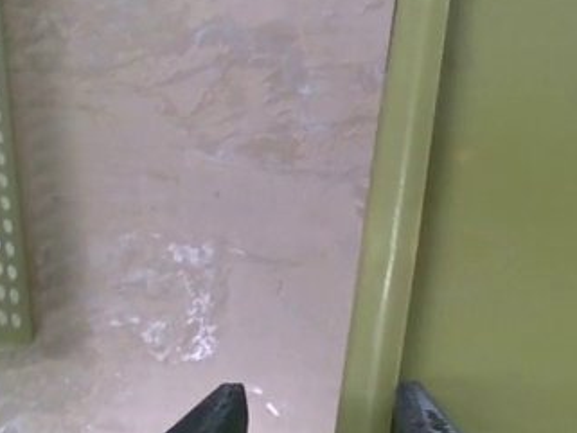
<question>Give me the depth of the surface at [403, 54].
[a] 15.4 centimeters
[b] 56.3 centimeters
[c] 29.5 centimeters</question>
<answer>[a]</answer>
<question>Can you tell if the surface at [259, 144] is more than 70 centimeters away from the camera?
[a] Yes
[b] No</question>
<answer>[b]</answer>
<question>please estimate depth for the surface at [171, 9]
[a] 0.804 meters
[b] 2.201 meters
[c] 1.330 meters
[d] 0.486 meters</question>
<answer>[d]</answer>
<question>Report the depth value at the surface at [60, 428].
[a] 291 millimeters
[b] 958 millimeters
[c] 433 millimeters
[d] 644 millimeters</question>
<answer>[c]</answer>
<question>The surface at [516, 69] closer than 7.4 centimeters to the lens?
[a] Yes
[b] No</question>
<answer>[b]</answer>
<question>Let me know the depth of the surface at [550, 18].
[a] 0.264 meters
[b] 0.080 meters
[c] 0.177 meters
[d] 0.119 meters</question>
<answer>[c]</answer>
